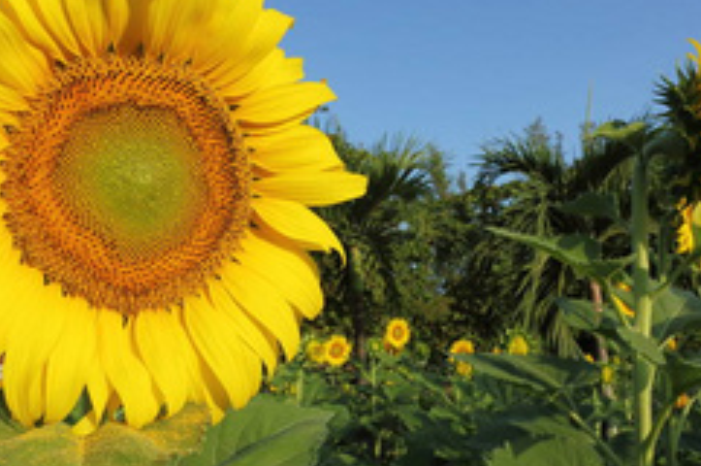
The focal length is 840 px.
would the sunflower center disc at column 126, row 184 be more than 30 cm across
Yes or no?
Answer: No.
